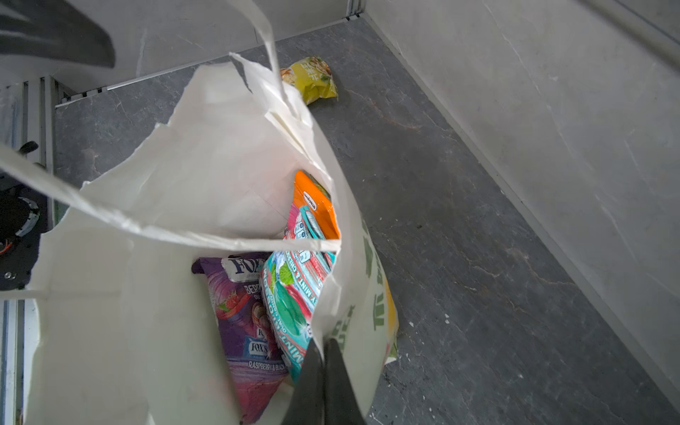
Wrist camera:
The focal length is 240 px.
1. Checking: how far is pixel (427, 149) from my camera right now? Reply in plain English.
About 17.4 in from the camera.
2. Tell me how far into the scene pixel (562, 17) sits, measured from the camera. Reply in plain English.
Approximately 11.6 in.
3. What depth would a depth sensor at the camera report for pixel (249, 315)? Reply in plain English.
About 9.3 in.
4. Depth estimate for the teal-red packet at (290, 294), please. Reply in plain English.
I'd estimate 8.1 in.
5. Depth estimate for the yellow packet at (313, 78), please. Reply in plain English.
Around 16.9 in.
